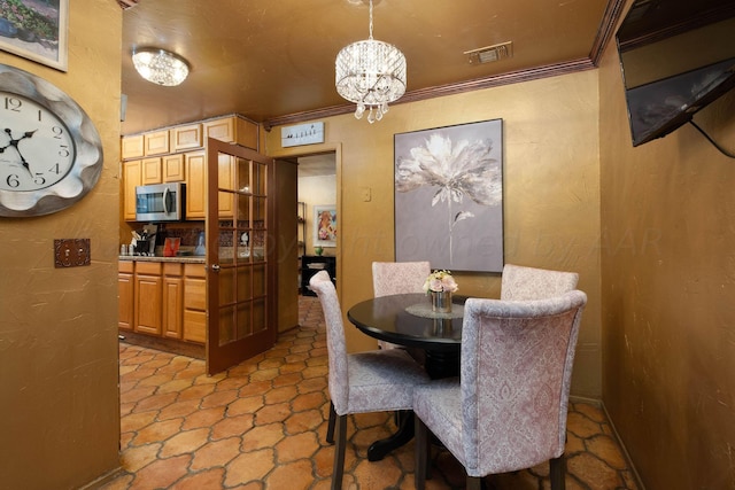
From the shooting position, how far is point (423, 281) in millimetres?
2498

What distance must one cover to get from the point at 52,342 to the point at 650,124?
2.40 meters

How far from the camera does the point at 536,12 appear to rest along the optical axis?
182 cm

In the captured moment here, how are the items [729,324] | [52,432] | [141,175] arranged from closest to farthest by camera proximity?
[729,324] < [52,432] < [141,175]

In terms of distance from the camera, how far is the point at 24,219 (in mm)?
1285

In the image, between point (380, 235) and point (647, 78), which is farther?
point (380, 235)

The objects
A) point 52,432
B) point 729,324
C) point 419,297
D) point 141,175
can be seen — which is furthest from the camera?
point 141,175

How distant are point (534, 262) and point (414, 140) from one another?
4.49 feet

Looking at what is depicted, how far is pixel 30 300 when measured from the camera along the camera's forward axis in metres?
1.32

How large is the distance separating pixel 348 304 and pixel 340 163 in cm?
134

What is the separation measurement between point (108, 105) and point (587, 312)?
3084 mm

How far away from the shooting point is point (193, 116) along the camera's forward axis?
335 cm

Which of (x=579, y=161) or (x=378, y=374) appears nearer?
(x=378, y=374)

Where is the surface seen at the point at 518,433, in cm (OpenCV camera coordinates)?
(51, 63, 111)

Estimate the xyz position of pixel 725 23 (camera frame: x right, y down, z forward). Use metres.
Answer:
(0.87, -0.54, 0.80)

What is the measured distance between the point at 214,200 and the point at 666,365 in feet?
9.74

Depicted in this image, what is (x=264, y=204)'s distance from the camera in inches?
134

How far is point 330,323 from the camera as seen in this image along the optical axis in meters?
1.47

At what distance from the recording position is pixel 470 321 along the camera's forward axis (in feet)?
3.31

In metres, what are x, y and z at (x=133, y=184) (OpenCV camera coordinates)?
(-2.75, -0.72, 3.88)

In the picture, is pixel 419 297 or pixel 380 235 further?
pixel 380 235

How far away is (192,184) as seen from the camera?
351 cm

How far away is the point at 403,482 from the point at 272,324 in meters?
2.25
